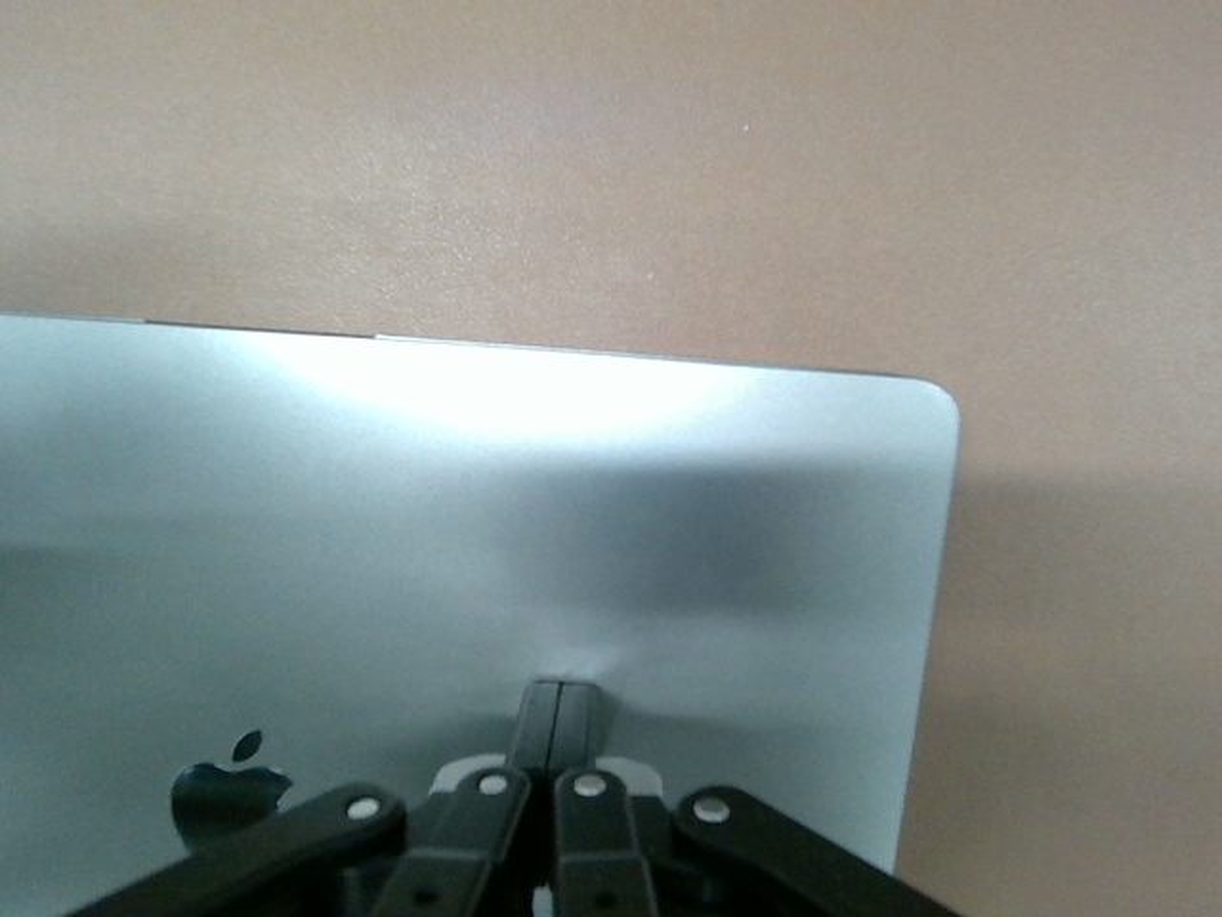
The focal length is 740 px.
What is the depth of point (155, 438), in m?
0.17
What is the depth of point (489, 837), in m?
0.10
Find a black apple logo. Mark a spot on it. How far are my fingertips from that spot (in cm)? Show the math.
Where the fingertips would meet: pixel (567, 730), depth ≈ 16.4 cm
Black apple logo: pixel (231, 791), depth ≈ 17.6 cm
Forward = object depth − fingertip depth = 17.6 − 16.4 = 1.2 cm
Right of the fingertips ≈ -8.2 cm
Down from the fingertips ≈ 2.0 cm
Straight-line distance = √(forward² + right² + down²) = √(1.2² + (-8.2)² + 2.0²) = 8.5 cm
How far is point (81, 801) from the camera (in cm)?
17.9
